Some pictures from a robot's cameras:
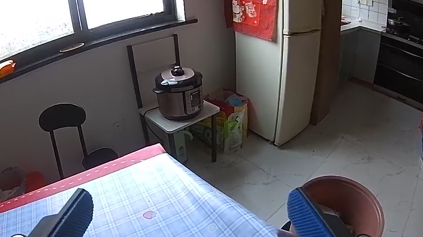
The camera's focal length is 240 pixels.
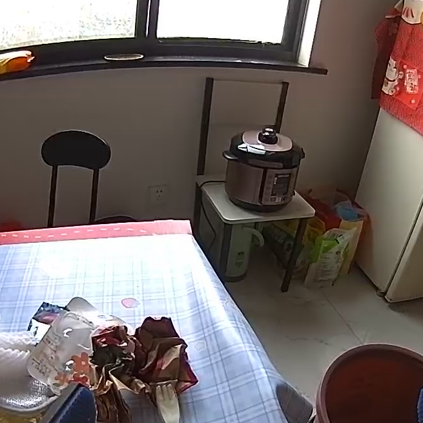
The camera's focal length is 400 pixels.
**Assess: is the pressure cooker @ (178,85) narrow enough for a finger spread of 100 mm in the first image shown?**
no

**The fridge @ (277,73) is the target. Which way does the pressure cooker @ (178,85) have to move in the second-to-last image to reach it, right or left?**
right

